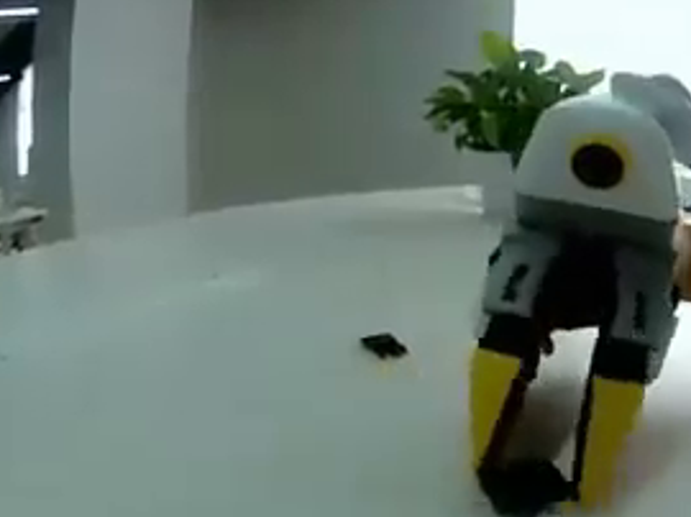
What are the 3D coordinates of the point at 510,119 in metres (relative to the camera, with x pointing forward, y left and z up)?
(0.908, -0.279, 0.254)

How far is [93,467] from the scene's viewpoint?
21.6 centimetres

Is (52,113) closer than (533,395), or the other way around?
(533,395)

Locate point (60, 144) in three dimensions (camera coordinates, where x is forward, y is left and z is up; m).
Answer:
(2.518, 1.481, 0.649)

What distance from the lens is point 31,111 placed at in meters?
2.77

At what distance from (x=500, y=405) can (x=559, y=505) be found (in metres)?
0.05

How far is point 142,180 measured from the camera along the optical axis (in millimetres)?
2796

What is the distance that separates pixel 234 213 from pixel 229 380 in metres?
0.85

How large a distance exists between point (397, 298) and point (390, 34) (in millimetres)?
2547

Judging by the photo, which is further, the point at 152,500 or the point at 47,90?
the point at 47,90

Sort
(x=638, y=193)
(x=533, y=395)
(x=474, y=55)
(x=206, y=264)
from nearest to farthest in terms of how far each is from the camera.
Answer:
(x=638, y=193) → (x=533, y=395) → (x=206, y=264) → (x=474, y=55)

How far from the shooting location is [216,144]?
369.4 centimetres

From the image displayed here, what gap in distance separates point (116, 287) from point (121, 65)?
2.46 meters

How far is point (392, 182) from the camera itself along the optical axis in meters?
2.83

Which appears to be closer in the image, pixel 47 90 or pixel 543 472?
pixel 543 472

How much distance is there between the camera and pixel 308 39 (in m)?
3.05

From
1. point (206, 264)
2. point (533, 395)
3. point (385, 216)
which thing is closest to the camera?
point (533, 395)

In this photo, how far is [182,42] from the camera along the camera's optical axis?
9.190 ft

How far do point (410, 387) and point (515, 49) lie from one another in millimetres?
908

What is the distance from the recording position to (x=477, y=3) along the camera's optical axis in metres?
2.38

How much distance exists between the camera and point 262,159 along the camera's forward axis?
3425 millimetres

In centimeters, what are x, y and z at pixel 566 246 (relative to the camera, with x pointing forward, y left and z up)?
(25.5, -10.9, 0.8)

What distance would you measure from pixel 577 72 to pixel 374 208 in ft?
1.65
